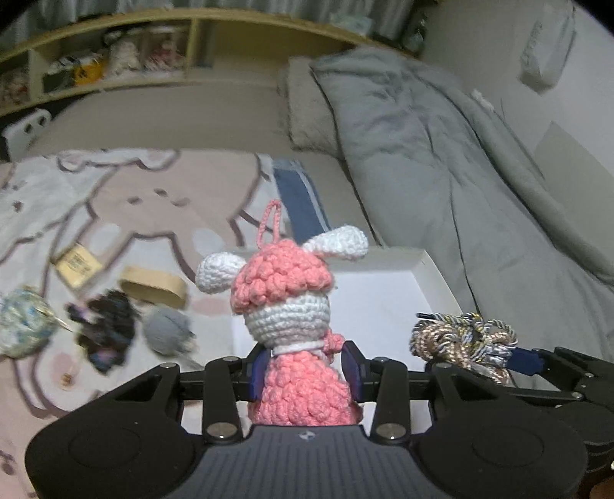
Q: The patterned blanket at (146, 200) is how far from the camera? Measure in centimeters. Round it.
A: Close to 42 cm.
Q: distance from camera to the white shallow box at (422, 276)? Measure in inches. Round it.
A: It's 17 in away.
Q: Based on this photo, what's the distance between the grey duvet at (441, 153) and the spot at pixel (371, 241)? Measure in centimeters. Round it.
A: approx 28 cm
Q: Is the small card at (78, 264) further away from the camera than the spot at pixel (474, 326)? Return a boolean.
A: true
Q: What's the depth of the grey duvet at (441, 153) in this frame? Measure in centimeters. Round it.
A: About 55 cm.
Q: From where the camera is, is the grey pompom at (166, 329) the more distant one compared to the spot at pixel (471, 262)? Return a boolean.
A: false
